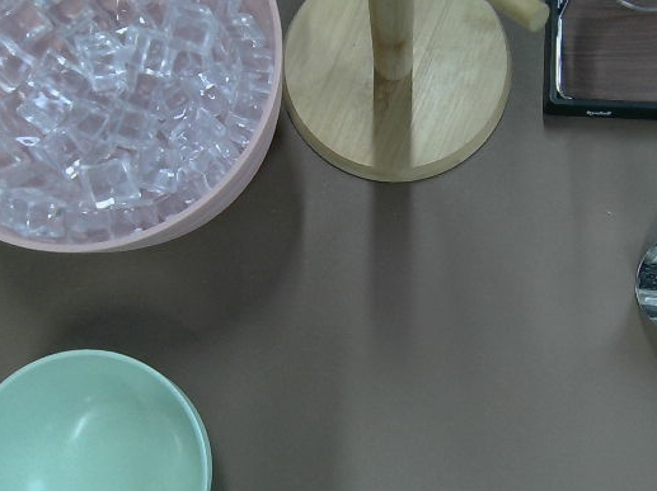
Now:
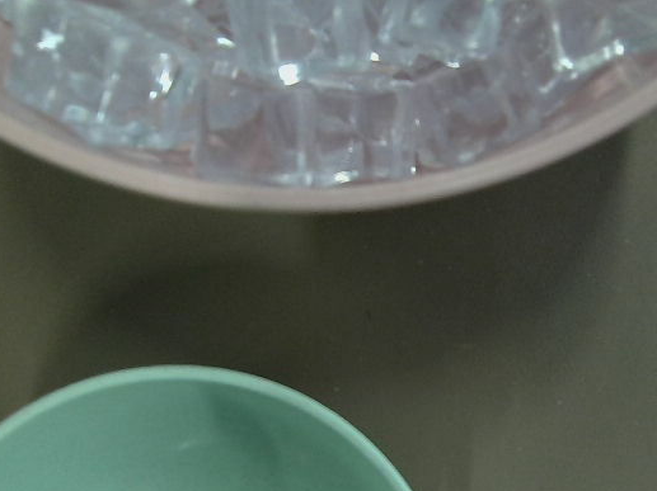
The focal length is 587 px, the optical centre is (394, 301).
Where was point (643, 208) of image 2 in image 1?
[313, 245]
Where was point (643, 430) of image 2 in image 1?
[324, 355]
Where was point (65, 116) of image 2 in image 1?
[15, 227]
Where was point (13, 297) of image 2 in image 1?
[1, 319]
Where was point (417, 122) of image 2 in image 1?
[154, 217]
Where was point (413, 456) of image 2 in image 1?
[207, 380]
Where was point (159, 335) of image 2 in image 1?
[75, 331]
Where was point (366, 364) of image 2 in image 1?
[180, 336]
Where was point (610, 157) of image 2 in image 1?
[294, 222]
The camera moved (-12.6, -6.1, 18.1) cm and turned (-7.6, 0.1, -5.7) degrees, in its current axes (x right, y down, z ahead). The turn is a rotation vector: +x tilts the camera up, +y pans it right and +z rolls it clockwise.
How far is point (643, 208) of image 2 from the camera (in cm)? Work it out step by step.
In image 1: (313, 245)
Lens distortion: small
Without the rotation = (313, 245) rotated by (7.6, -0.1, 5.7) degrees = (320, 157)
Shift in x = 320 - 643 = -323 px
Pixels from centre = 320 - 394 = -74 px
Depth = (focal length · move right - pixels from centre · move ahead) / shift = (587 · (-12.6) - (-74) · 18.1) / (-323) = (-7396.2 - (-1339.4)) / (-323) = -6056.8 / (-323) = 18.8 cm
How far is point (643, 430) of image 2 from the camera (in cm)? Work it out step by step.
In image 1: (324, 355)
Lens distortion: small
Without the rotation = (324, 355) rotated by (7.6, -0.1, 5.7) degrees = (322, 270)
Shift in x = 322 - 643 = -321 px
Pixels from centre = 322 - 394 = -72 px
Depth = (focal length · move right - pixels from centre · move ahead) / shift = (587 · (-12.6) - (-72) · 18.1) / (-321) = (-7396.2 - (-1303.2)) / (-321) = -6093 / (-321) = 19.0 cm
